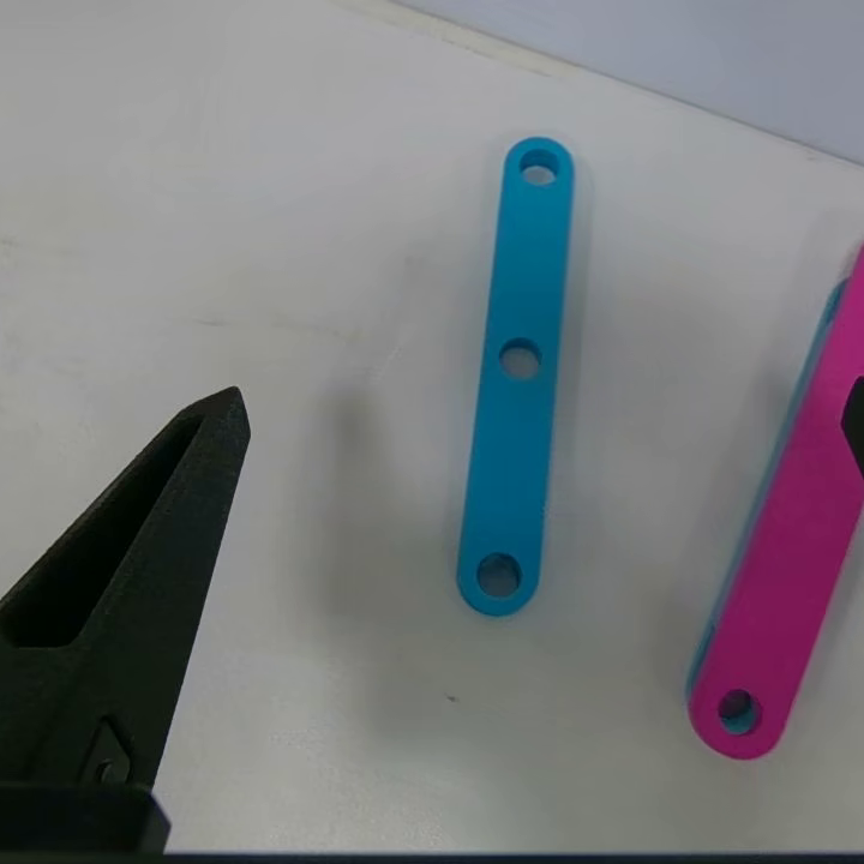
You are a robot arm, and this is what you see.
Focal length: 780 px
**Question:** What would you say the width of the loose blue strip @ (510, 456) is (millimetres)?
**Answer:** 18 millimetres

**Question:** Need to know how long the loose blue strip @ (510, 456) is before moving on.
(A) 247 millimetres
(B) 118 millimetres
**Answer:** B

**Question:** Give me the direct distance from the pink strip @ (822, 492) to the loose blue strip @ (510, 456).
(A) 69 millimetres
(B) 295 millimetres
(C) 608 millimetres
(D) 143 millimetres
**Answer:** A

